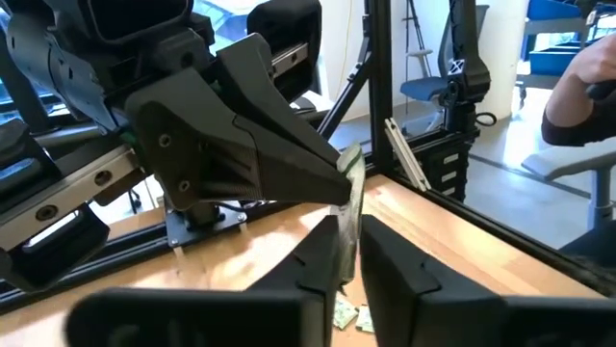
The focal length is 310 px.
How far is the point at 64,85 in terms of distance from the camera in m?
0.17

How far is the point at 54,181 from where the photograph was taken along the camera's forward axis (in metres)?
0.11

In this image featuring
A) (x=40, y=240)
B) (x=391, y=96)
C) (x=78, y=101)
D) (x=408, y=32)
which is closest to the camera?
(x=40, y=240)

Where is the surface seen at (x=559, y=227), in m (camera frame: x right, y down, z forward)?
(1.174, 0.241, 1.450)

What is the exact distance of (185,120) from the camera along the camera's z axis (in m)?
0.12

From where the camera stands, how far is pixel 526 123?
2663 mm

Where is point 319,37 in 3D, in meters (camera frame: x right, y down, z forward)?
(0.005, -0.087, 0.195)

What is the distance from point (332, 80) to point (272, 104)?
3194mm

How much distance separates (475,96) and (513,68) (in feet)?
8.55

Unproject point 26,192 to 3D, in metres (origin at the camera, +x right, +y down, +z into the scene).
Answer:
(-0.100, 0.005, 0.109)

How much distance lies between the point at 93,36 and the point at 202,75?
4.3cm

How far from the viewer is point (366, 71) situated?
54.5cm

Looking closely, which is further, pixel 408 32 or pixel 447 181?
pixel 408 32

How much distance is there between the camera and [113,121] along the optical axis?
0.13 metres

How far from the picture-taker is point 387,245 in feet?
0.26

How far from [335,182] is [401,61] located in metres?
3.21

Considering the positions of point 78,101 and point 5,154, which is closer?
point 5,154

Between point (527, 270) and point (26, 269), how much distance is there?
1.488 feet

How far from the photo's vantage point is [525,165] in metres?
0.74

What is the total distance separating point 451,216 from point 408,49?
2.92 m

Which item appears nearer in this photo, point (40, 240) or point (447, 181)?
point (40, 240)

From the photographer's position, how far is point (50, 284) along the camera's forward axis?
0.12 meters

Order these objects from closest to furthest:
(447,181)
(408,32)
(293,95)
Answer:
(293,95) → (447,181) → (408,32)
